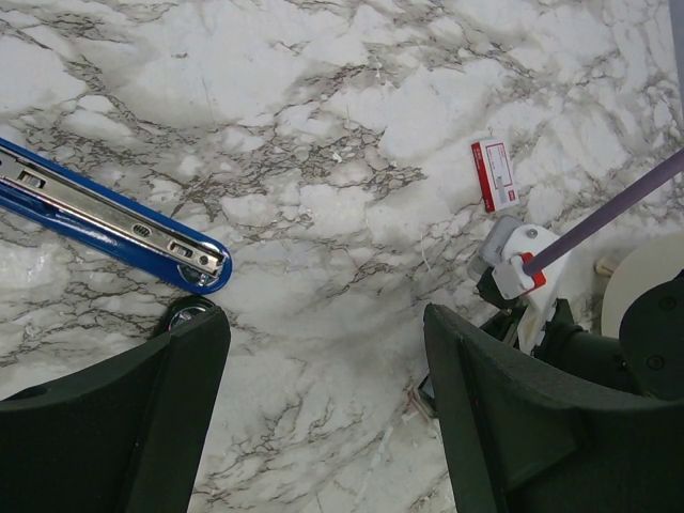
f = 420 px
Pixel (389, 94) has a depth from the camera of 36 cm.
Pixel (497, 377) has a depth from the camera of 8 cm.
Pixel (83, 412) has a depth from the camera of 7 cm.
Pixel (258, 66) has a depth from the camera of 30 cm.
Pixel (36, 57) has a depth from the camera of 23 cm.
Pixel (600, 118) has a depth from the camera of 53 cm.
